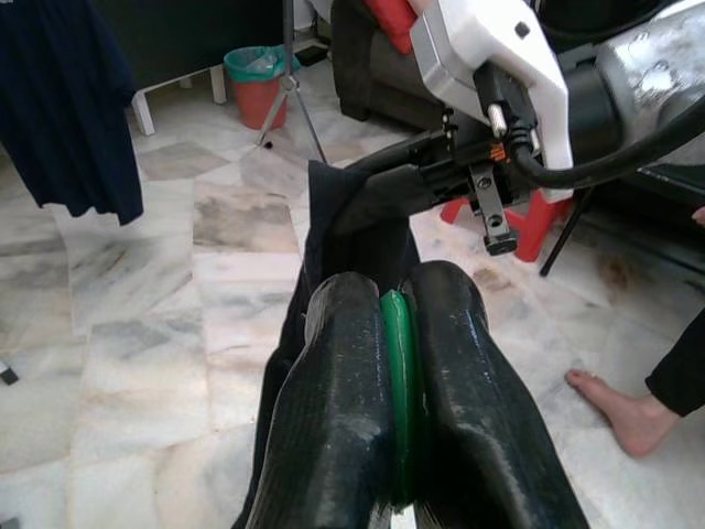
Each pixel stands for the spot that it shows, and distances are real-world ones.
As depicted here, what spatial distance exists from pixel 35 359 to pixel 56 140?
1.644 feet

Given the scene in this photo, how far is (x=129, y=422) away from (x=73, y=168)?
606 mm

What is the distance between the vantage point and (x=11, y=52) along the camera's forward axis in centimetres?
86.8

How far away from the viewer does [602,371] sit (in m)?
1.121

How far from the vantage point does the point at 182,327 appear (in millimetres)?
1100

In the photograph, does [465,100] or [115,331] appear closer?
[465,100]

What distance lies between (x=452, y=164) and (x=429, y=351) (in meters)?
0.141

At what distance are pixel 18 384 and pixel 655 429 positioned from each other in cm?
137.2

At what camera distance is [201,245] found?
4.301 ft

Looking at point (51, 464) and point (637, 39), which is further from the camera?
point (51, 464)

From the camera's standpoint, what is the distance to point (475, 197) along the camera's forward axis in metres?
0.197

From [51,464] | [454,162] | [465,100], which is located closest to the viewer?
[465,100]

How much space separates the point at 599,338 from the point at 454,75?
1252 millimetres

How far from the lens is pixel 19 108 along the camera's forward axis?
0.925m

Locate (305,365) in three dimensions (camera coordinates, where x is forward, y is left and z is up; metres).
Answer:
(0.067, 0.008, -0.015)

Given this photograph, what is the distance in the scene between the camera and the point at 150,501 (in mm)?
832

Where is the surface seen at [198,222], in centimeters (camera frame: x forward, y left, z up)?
(138.7, 49.4, 13.1)

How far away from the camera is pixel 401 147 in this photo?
0.703 ft

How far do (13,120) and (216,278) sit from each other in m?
0.565

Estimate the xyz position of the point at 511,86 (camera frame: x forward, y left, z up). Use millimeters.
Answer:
(144, -50, 58)

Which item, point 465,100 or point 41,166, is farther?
point 41,166

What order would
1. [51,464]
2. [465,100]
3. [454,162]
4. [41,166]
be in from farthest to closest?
[41,166]
[51,464]
[454,162]
[465,100]

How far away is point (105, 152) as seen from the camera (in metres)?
1.020
